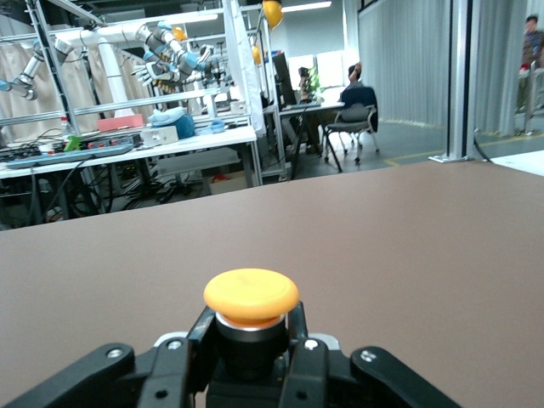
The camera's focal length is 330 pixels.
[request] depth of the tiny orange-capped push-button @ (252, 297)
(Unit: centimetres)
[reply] About 12.1 cm.
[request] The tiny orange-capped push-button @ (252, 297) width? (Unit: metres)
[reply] Somewhere near 0.036 m.
